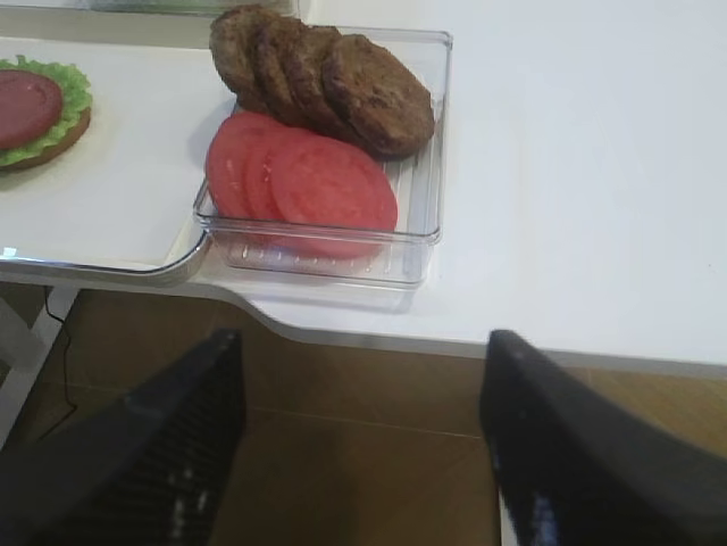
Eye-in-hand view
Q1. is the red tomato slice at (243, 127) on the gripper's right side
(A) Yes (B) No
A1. B

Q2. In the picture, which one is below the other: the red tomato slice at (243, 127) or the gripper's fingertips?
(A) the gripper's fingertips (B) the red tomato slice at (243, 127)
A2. A

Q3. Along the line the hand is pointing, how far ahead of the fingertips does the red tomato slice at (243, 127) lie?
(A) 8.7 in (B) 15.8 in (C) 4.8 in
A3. A

